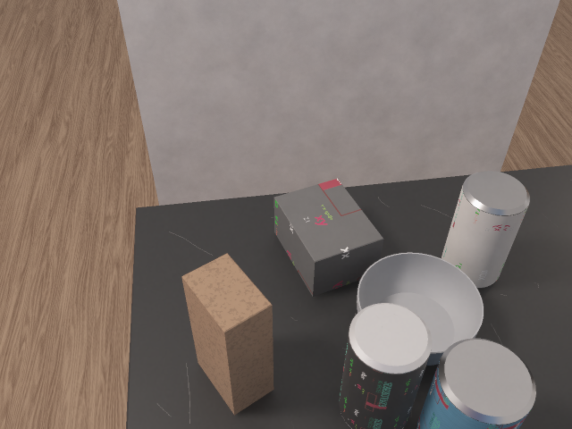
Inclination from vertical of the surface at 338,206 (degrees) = 90 deg
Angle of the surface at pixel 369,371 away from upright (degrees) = 1 deg
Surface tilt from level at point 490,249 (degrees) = 90 deg
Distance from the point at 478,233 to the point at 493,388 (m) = 0.188 m
